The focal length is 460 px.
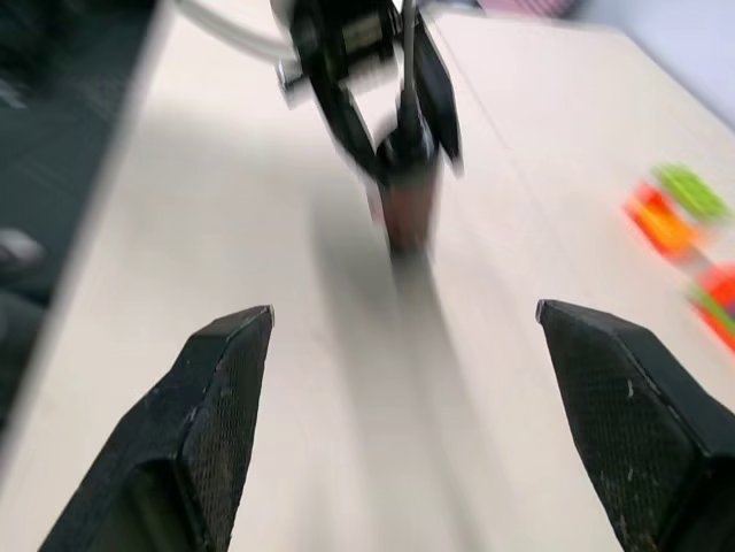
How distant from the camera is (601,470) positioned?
0.077 meters

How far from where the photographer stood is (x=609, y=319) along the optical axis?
83 millimetres

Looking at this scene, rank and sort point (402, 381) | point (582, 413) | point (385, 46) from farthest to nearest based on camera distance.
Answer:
point (402, 381) > point (385, 46) > point (582, 413)

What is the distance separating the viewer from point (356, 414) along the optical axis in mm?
266

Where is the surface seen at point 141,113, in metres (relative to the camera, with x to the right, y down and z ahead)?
(-0.205, -0.155, 0.421)

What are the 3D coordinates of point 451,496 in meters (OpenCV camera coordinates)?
(0.050, 0.118, 0.245)

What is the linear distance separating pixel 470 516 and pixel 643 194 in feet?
1.172

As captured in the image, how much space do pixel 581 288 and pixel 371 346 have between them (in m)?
0.199

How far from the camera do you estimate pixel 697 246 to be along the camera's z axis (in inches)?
17.36

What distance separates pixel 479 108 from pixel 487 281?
268 millimetres

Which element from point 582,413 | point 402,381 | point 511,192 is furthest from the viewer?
point 511,192

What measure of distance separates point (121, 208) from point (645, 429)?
36.8cm

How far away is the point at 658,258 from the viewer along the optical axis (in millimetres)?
420

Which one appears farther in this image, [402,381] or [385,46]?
[402,381]

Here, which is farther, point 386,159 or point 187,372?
point 386,159

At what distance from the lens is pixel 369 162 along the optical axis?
228 millimetres

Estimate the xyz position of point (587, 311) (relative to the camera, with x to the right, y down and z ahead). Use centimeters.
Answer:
(4.6, 0.7, 9.1)

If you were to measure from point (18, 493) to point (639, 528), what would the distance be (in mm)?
270

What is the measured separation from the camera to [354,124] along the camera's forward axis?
0.729 ft

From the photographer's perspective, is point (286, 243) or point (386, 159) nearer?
point (386, 159)

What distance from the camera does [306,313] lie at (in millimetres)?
306

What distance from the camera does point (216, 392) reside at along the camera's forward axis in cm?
6.7

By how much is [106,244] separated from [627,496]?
0.342 m
